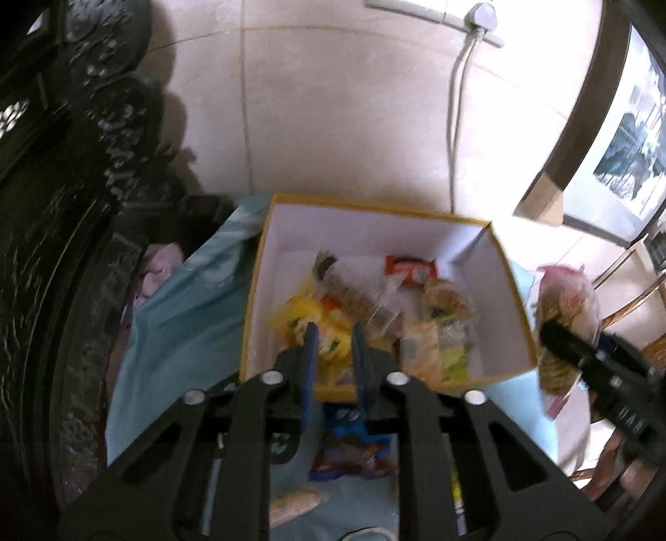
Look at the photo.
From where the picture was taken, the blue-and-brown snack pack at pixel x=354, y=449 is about 204 mm away.
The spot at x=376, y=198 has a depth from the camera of 384 mm.
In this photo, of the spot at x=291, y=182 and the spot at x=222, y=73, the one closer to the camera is the spot at x=222, y=73.
